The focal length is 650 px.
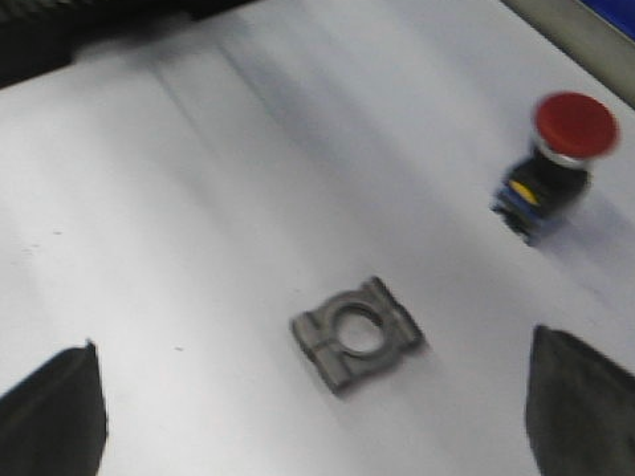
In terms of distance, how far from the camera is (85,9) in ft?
1.26

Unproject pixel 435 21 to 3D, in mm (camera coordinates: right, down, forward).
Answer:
(77, -141, 419)

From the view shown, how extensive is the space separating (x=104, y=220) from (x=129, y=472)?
12.5 cm

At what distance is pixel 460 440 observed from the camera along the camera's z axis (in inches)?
11.26

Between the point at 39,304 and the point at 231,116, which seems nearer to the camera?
the point at 39,304

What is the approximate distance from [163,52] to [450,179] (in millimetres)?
191

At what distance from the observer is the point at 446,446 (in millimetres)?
284

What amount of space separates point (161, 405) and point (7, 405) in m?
0.20

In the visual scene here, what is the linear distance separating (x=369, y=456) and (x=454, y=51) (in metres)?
0.25

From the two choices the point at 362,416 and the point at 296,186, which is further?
the point at 296,186

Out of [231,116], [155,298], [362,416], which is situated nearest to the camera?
[362,416]

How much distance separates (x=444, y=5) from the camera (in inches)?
16.79

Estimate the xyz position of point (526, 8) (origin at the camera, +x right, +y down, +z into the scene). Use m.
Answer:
(0.138, -0.151, 0.424)

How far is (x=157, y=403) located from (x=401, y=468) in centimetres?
10.8

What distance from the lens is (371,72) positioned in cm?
39.5

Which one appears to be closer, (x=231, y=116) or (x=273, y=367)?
(x=273, y=367)

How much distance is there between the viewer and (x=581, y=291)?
325 mm

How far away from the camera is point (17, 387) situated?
99 mm

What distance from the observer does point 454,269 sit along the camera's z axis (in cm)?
32.8

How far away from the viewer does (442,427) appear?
28.8cm

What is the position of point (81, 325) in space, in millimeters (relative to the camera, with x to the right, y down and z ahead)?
(-109, 40, 302)

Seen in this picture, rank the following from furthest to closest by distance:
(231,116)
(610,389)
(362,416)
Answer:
(231,116) → (362,416) → (610,389)

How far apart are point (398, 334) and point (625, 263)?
0.13m
